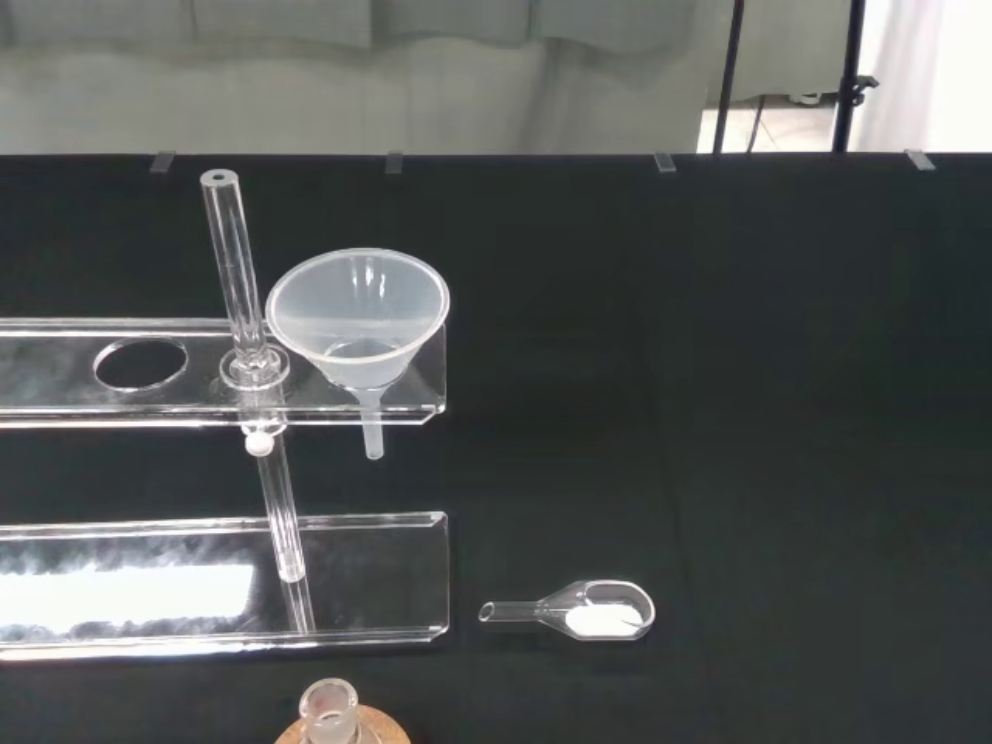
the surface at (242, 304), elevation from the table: 219 millimeters
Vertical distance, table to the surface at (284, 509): 71 millimeters
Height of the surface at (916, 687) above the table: 0 millimeters
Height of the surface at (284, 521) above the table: 62 millimeters
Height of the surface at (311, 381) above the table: 180 millimeters
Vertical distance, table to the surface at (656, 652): 0 millimeters
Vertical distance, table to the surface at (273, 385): 180 millimeters
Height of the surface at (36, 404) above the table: 179 millimeters
